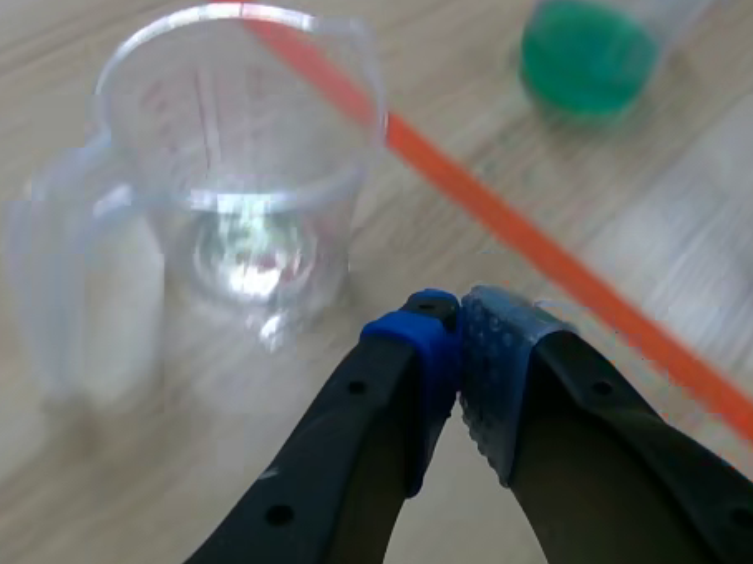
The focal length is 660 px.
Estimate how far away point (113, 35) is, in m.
0.344
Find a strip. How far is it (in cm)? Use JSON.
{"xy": [442, 171], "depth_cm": 32.7}
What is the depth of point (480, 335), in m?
0.118
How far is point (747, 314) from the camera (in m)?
0.311
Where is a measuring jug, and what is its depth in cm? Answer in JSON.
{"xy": [221, 143], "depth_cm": 27.2}
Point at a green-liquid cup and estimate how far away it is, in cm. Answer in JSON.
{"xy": [589, 60], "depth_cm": 33.7}
